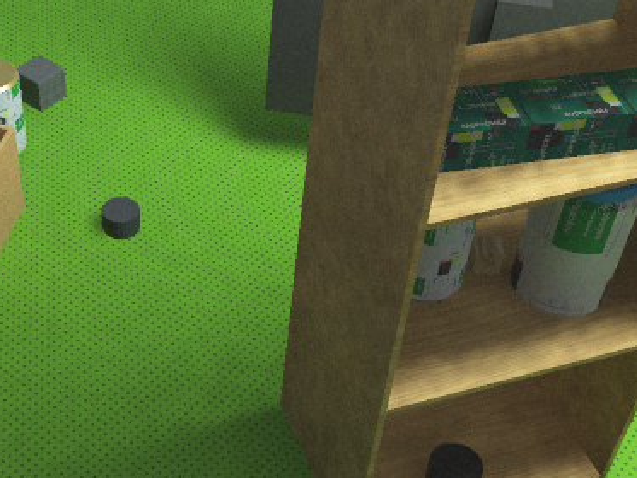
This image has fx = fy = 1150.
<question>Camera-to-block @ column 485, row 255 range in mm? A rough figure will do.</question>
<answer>1019 mm</answer>
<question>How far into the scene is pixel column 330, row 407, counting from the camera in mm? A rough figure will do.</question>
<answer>1022 mm</answer>
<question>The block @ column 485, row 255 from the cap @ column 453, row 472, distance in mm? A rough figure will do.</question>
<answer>216 mm</answer>
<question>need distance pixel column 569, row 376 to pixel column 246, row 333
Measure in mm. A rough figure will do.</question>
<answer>331 mm</answer>
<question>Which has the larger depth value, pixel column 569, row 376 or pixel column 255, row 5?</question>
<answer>Pixel column 255, row 5</answer>
